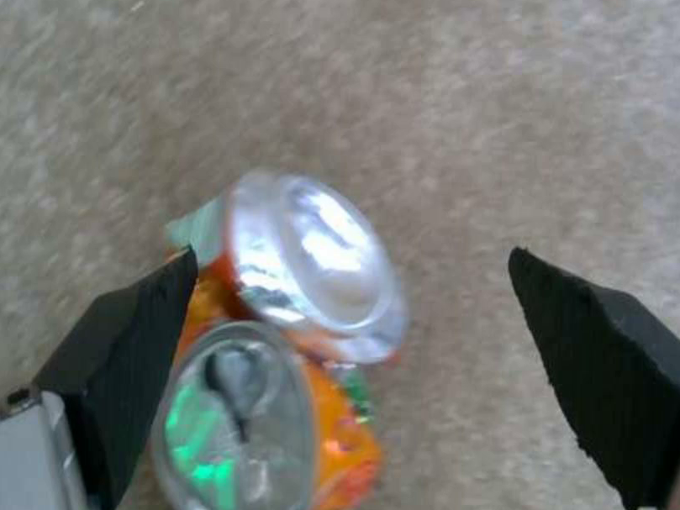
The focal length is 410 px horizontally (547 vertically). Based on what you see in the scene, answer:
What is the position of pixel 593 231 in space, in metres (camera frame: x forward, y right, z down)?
(0.197, 0.120, -0.008)

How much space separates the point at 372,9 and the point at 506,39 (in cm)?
7.1

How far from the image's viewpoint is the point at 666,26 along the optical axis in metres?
0.240

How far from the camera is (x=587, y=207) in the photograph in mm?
199

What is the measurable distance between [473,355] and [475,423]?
0.066 ft

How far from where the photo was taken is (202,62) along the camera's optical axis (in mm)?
168

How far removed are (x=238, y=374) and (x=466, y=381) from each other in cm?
9.6

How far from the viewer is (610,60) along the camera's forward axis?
0.224 m

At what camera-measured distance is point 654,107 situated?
224mm

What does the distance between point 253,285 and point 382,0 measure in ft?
0.442

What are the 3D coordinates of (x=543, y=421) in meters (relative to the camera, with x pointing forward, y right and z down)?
(0.169, 0.084, 0.052)

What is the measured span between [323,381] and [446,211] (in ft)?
0.300

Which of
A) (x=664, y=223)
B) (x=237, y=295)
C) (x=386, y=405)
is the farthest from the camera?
(x=664, y=223)

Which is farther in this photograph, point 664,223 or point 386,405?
point 664,223

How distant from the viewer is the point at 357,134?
178mm

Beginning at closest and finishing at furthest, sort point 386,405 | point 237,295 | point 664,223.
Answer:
point 237,295, point 386,405, point 664,223

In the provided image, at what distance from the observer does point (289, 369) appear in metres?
0.113

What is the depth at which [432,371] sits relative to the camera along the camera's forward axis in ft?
0.533

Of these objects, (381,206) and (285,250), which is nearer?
(285,250)

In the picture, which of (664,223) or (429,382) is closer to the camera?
(429,382)

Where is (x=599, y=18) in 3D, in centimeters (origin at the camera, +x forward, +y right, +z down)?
(23.0, 14.2, -9.7)

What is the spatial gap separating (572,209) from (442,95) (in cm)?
7.4

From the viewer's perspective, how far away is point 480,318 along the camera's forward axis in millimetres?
173
